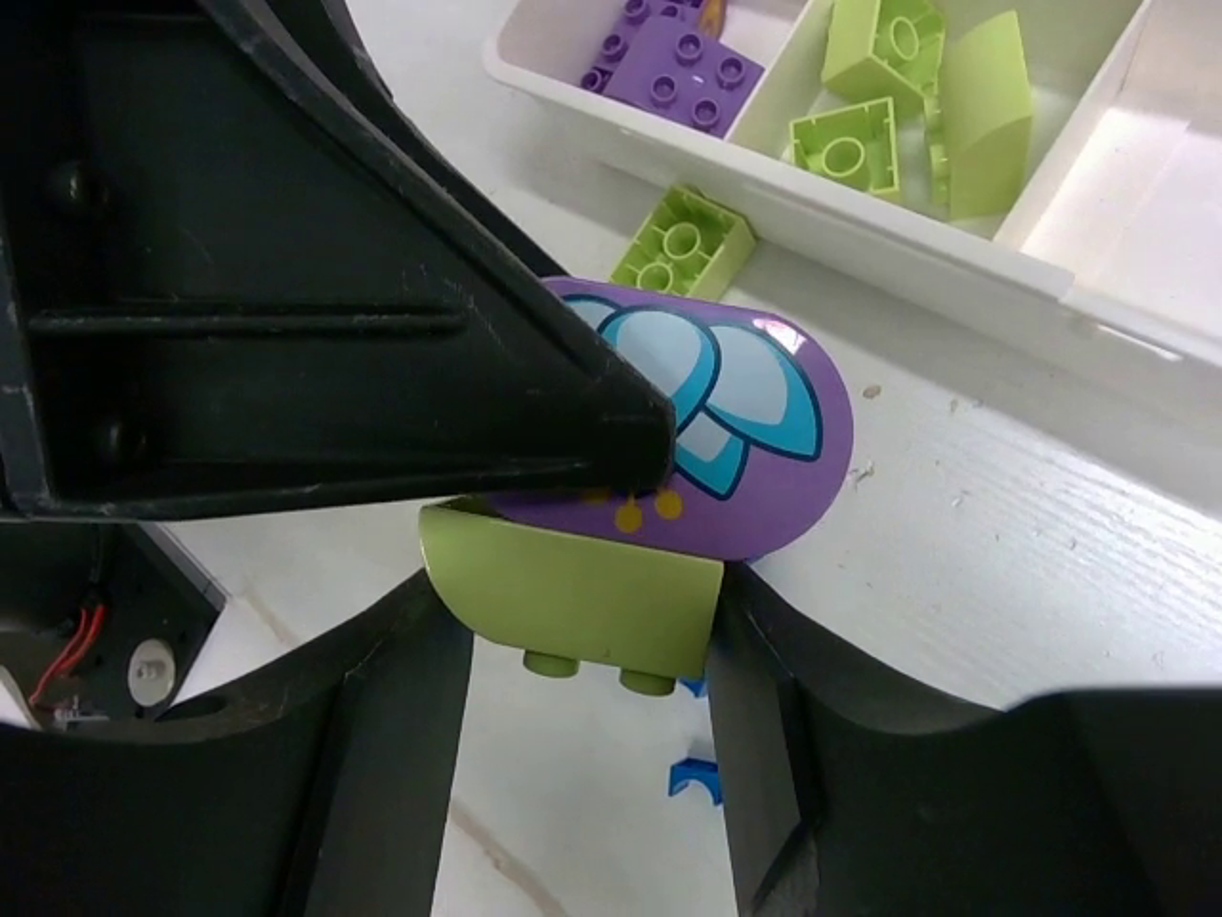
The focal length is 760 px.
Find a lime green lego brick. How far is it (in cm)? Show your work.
Location: (694, 243)
Edge pixels: (642, 228), (730, 282)
Span in the image = sqrt((730 - 642)**2 + (282 - 228)**2) = 103 px
Physical span ~ 3.6 cm
Depth = focal length * physical span / span in the image = 760 * 3.6 / 103 = 26.6 cm
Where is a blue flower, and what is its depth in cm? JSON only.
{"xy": [739, 396], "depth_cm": 11.4}
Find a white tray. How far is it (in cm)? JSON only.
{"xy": [1075, 237], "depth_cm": 22.2}
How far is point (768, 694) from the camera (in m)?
0.081
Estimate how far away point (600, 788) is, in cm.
25.4
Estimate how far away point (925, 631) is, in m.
0.223
